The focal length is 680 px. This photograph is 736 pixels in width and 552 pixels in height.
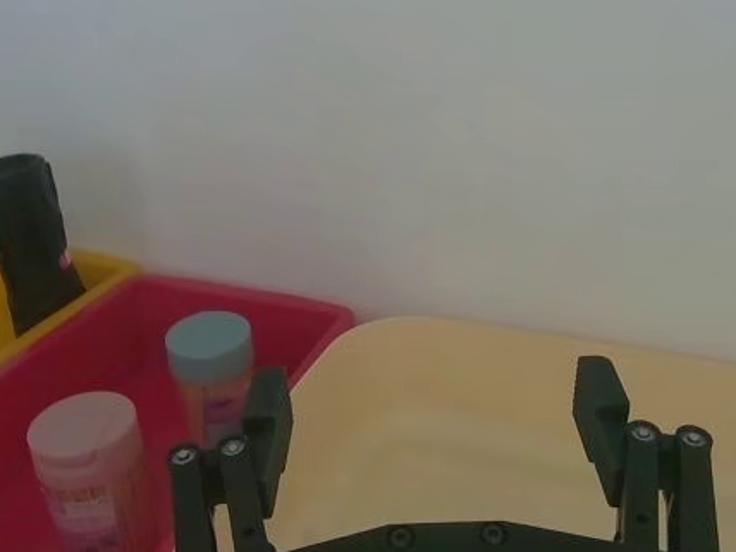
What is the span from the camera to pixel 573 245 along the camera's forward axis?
0.39 m

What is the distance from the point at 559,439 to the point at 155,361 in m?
0.29

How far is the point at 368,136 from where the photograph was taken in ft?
1.37

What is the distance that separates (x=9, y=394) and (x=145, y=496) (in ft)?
0.38

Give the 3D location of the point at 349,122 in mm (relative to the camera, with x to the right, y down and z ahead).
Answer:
(-11, -95, 417)

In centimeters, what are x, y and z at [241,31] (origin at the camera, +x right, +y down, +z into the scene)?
(-7.7, -15.0, 41.4)

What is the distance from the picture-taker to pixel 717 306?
0.37m

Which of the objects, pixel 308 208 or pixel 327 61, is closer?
pixel 327 61

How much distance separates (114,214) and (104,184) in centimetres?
2.3

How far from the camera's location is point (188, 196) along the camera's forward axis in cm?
48.2

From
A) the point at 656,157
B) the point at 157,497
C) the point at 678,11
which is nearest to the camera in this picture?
the point at 678,11

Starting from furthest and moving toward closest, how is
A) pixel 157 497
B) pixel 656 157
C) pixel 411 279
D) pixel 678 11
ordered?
pixel 411 279
pixel 157 497
pixel 656 157
pixel 678 11

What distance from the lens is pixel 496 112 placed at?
0.37m

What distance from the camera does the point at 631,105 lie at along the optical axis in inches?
13.40

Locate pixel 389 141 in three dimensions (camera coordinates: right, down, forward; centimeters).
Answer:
(1.3, -8.2, 41.2)

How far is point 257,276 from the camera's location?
488mm

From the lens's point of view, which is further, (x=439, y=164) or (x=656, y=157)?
(x=439, y=164)

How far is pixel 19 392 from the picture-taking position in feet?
1.35

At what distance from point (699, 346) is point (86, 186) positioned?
0.43 meters

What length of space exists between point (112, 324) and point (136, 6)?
213mm

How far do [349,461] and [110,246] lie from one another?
0.840 feet

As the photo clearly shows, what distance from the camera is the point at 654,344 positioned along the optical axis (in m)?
0.40

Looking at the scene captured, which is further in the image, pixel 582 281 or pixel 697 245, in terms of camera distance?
pixel 582 281
